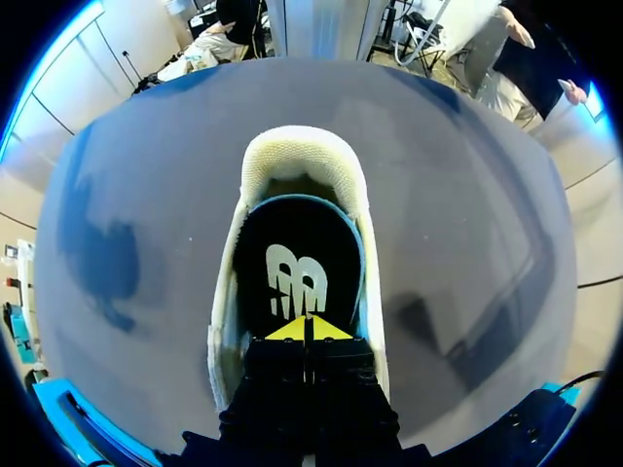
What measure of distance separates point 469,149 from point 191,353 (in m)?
0.423

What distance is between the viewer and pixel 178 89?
0.225 metres

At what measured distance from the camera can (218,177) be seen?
188mm

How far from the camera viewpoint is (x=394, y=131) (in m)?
0.206

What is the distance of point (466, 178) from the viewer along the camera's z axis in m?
0.197

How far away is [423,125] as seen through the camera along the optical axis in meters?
0.212

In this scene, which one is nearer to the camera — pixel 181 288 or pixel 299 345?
pixel 299 345

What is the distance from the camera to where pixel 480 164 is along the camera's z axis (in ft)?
0.671

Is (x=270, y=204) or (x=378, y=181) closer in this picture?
(x=270, y=204)

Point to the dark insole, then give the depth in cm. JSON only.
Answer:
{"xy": [297, 264], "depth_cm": 9.0}

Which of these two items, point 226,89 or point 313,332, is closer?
point 313,332

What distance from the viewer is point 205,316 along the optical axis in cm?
15.9

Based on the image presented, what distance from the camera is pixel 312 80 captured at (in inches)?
8.80

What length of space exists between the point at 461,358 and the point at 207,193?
32.5cm

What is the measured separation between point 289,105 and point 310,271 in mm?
214

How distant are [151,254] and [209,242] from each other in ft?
0.250

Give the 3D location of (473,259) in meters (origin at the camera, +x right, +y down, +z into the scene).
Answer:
(0.182, 0.023, 0.175)

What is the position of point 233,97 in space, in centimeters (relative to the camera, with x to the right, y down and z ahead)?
(-10.3, -18.8, 21.4)
